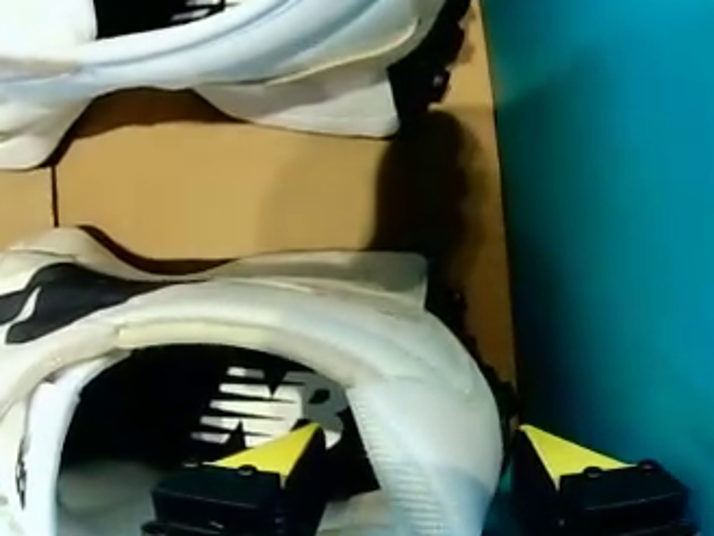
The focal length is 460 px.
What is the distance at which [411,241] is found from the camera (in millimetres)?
180

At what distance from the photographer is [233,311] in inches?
3.85

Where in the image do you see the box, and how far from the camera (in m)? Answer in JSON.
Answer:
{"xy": [613, 161], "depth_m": 0.087}

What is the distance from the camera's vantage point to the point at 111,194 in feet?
0.608

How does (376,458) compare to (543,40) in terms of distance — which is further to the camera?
(543,40)

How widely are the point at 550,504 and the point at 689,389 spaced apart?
0.035 meters

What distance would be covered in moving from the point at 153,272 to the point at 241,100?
8.5cm

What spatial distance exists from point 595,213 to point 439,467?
71mm

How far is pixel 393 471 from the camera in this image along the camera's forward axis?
0.069 m

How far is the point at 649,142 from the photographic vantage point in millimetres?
70

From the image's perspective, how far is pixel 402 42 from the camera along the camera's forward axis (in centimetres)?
11.3

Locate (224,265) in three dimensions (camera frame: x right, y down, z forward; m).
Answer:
(-0.055, -0.001, 0.182)

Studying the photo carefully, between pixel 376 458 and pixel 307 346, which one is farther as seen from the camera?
pixel 307 346

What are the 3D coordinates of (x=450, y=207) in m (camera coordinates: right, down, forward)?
(0.037, -0.024, 0.177)

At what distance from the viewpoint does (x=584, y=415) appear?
0.116 meters

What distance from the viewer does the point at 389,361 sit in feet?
0.300

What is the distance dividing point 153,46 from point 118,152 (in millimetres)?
112

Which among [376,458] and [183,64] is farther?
[183,64]
